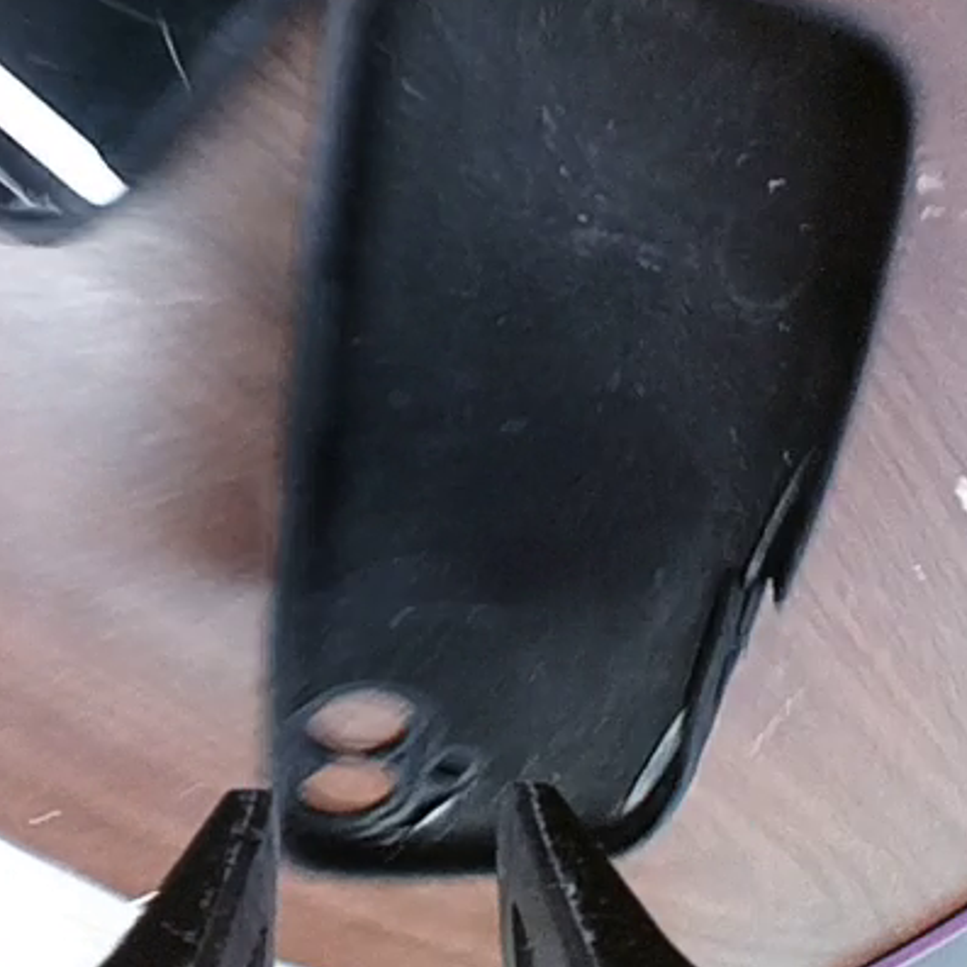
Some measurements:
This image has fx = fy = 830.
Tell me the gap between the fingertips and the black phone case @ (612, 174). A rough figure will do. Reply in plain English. Distance from the fingertips to the black phone case @ (612, 174): 85 millimeters.
